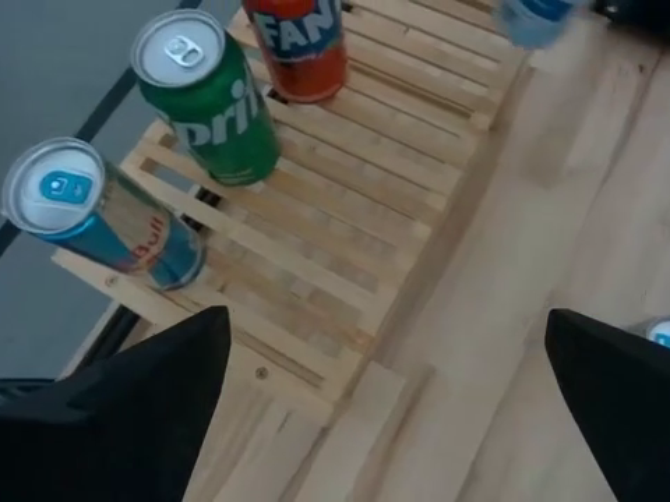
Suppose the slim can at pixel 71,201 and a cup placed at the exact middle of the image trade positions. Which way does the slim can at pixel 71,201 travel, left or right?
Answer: Right
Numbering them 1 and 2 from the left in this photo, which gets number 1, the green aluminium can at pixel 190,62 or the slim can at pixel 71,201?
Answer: The slim can
